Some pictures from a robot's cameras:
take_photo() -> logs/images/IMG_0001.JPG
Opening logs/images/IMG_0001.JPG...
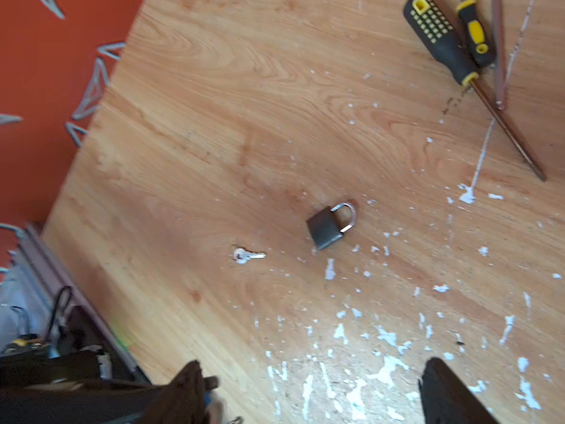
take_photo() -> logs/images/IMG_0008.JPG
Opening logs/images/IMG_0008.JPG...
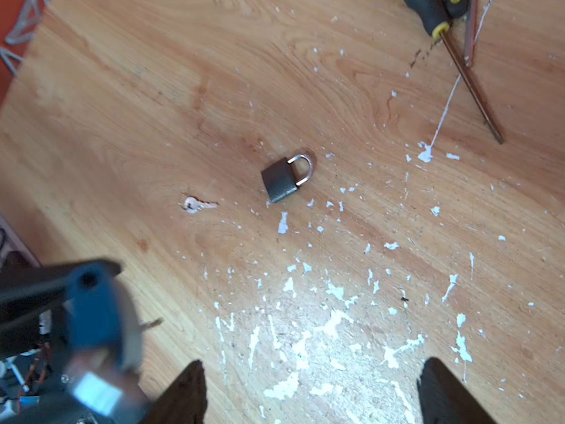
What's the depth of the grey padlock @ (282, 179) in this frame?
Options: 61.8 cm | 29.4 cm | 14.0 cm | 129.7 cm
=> 29.4 cm
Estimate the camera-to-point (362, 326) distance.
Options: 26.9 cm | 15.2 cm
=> 26.9 cm
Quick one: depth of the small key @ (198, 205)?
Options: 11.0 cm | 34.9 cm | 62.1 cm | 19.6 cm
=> 34.9 cm
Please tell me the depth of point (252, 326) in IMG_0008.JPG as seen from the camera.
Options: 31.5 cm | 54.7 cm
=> 31.5 cm
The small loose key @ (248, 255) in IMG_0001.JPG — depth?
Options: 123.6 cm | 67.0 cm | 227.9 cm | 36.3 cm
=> 36.3 cm
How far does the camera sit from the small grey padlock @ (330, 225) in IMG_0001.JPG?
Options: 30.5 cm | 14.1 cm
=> 30.5 cm
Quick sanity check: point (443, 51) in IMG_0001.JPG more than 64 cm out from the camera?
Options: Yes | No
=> No
